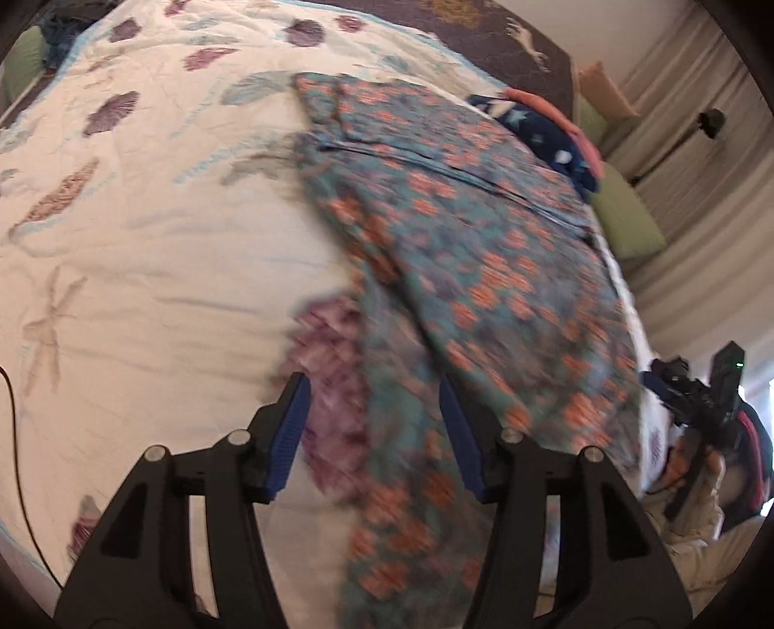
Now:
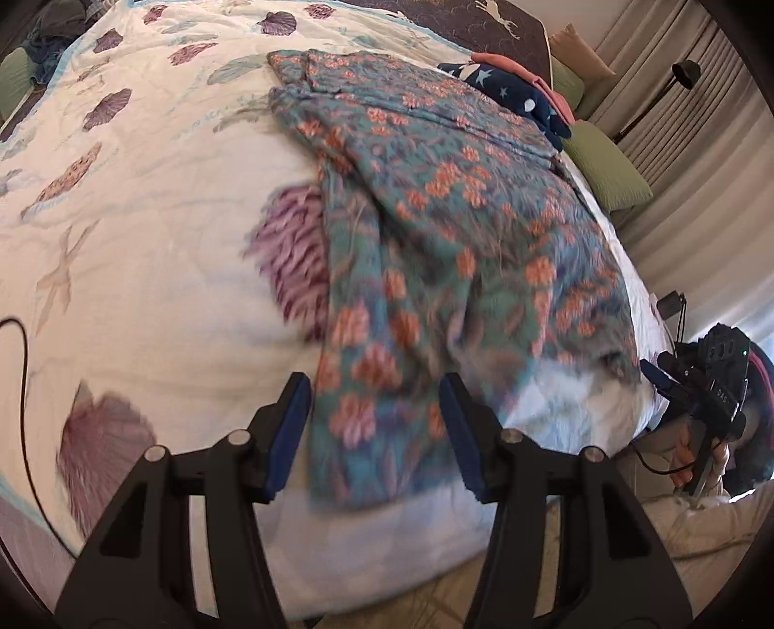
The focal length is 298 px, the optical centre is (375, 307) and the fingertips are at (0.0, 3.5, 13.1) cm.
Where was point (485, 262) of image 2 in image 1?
[524, 391]
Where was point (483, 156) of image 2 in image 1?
[526, 238]
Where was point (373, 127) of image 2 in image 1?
[415, 199]
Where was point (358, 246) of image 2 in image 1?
[404, 405]
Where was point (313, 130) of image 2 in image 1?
[348, 214]
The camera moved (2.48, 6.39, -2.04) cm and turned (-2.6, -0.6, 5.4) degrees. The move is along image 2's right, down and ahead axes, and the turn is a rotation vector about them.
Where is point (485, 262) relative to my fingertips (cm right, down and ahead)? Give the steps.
In image 1: (524, 391)
Lens distortion: too large to triangulate
Estimated depth ≈ 17.1 cm
Right of the camera ≈ 6.7 cm
Down from the camera ≈ -2.7 cm
Offset = (right, down, depth) − fingertips = (6.7, -2.7, 17.1) − (0.0, 3.5, 13.1) = (6.7, -6.2, 4.0) cm
Would the fingertips close on that exact spot? no
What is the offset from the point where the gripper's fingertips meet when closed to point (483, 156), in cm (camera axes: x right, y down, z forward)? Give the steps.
In image 1: (526, 238)
Lens distortion: too large to triangulate
Estimated depth ≈ 25.4 cm
Right of the camera ≈ 10.7 cm
Down from the camera ≈ -15.0 cm
Offset = (right, down, depth) − fingertips = (10.7, -15.0, 25.4) − (0.0, 3.5, 13.1) = (10.7, -18.5, 12.3) cm
Would the fingertips close on that exact spot? no
